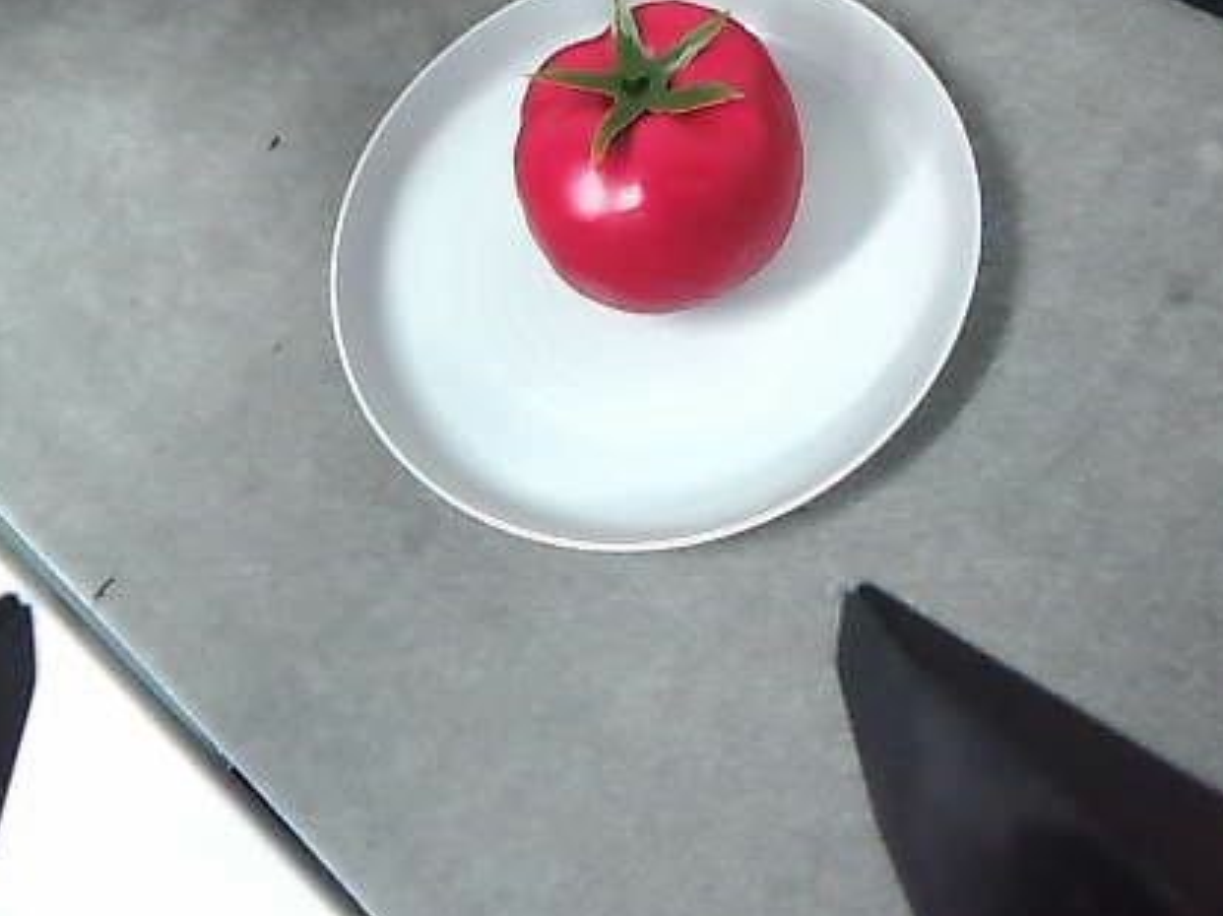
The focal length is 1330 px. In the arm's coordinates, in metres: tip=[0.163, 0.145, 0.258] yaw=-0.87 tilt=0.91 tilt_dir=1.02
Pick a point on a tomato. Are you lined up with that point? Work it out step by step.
Tomato: at (660, 131)
Spot straight below the gripper: (796, 866)
Offset right in the picture ≈ -0.006 m
Offset up in the picture ≈ 0.167 m
Picture right, in the arm's axes = (cos(yaw), sin(yaw)) = (cos(-0.87), sin(-0.87)) = (0.645, -0.764)
Picture up, in the arm's axes = (-sin(yaw), cos(yaw)) = (0.764, 0.645)
Move = offset right × picture right + offset up × picture up = -0.006 × (0.645, -0.764) + 0.167 × (0.764, 0.645) = (0.124, 0.112) m
Goal = tip + move = (0.163, 0.145) + (0.124, 0.112) = (0.287, 0.257) m
Length of the move = √(0.124² + 0.112²) = 0.167 m
Lined up (within 0.02 m)? 0.167 ≥ 0.02, so no
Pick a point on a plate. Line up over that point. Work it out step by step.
Plate: at (562, 418)
Spot straight below the gripper: (796, 866)
Offset right in the picture ≈ -0.051 m
Offset up in the picture ≈ 0.118 m
Picture right, in the arm's axes = (cos(yaw), sin(yaw)) = (cos(-0.87), sin(-0.87)) = (0.645, -0.764)
Picture up, in the arm's axes = (-sin(yaw), cos(yaw)) = (0.764, 0.645)
Move = offset right × picture right + offset up × picture up = -0.051 × (0.645, -0.764) + 0.118 × (0.764, 0.645) = (0.057, 0.115) m
Goal = tip + move = (0.163, 0.145) + (0.057, 0.115) = (0.220, 0.260) m
Length of the move = √(0.057² + 0.115²) = 0.128 m
Already lined up (within 0.02 m)? 0.128 ≥ 0.02, so no
